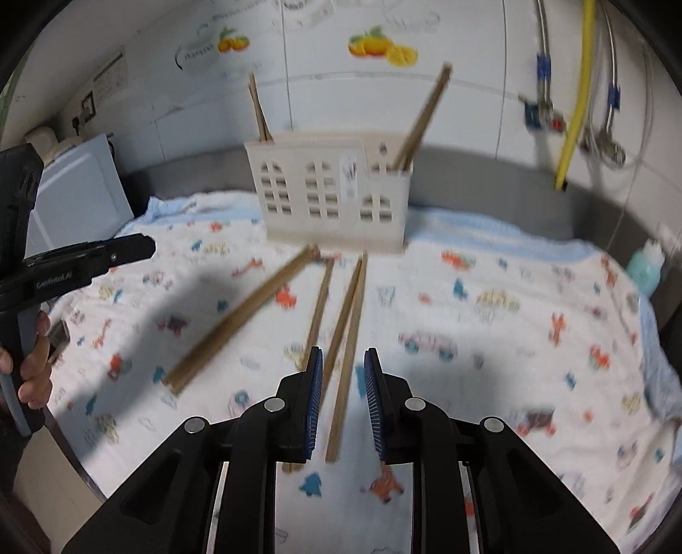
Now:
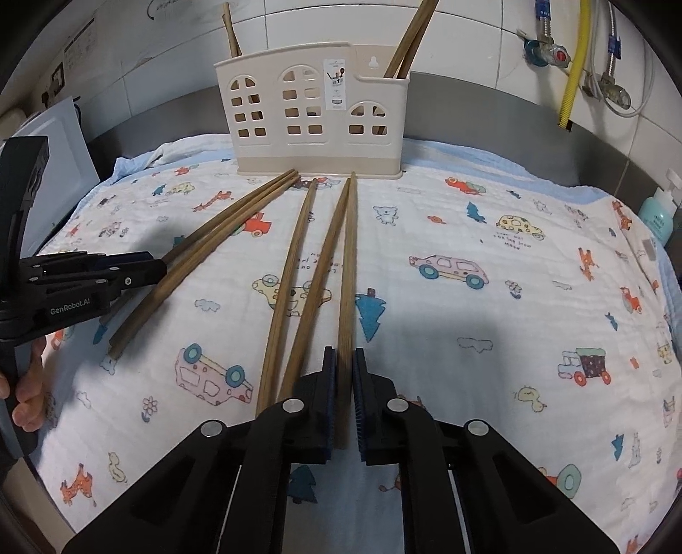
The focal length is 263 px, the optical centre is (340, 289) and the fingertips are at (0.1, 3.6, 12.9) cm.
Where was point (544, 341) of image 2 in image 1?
[495, 402]
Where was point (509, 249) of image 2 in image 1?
[482, 324]
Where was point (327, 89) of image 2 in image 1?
[342, 182]
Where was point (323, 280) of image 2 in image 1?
[334, 352]
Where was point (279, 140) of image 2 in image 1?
[302, 219]
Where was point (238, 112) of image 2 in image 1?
[267, 190]
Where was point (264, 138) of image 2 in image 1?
[290, 216]
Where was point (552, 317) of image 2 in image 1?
[507, 382]
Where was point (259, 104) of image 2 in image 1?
[285, 187]
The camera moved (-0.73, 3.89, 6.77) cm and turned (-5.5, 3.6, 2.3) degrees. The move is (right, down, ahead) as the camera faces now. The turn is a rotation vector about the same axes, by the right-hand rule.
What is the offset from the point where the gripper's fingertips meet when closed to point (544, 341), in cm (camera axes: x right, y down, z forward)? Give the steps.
In image 1: (495, 402)
Lens distortion: too large to triangulate
Estimated depth ≈ 12.7 cm
Right of the camera ≈ 13.0 cm
Down from the camera ≈ 3.3 cm
From the fingertips = (right, down, depth) - fingertips = (13.0, 3.3, 12.7) - (0.1, 3.6, 12.9) = (12.9, -0.3, -0.2) cm
Between the fingers? no
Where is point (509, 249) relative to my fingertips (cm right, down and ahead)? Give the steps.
In image 1: (482, 324)
Lens distortion: too large to triangulate
Estimated depth ≈ 18.0 cm
Right of the camera ≈ 13.7 cm
Down from the camera ≈ -3.3 cm
From the fingertips = (right, down, depth) - fingertips = (13.7, -3.3, 18.0) - (0.1, 3.6, 12.9) = (13.6, -6.9, 5.1) cm
Between the fingers? no
